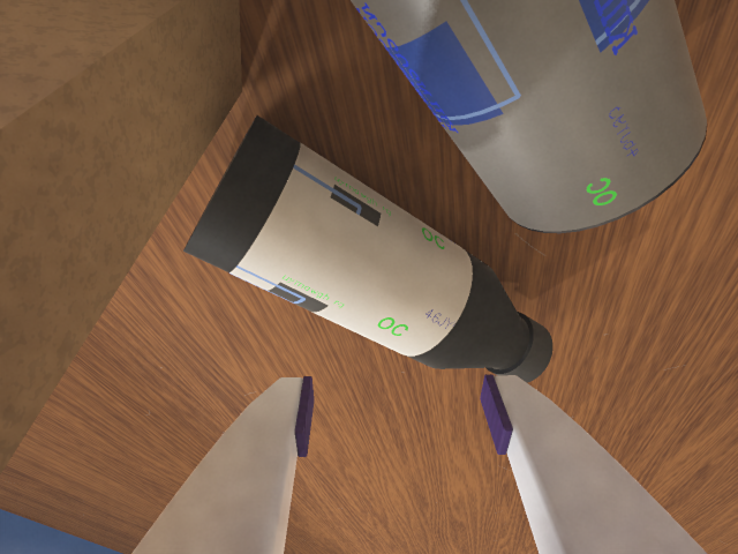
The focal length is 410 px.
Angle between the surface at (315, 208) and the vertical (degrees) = 34
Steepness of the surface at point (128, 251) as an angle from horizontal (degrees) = 90
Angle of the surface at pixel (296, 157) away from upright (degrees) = 3
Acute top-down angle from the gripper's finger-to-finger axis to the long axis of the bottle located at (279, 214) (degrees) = 36
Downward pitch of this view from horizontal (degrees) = 44
